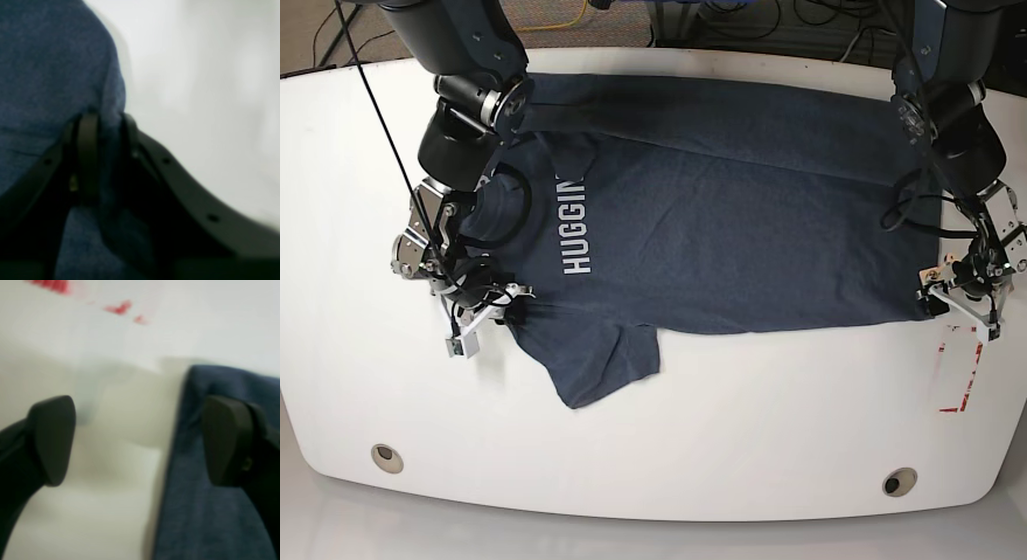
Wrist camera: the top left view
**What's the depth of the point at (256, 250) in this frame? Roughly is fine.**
~5 centimeters

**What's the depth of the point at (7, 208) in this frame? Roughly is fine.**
~6 centimeters

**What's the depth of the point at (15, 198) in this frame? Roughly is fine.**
~6 centimeters

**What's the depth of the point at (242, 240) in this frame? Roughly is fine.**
~5 centimeters

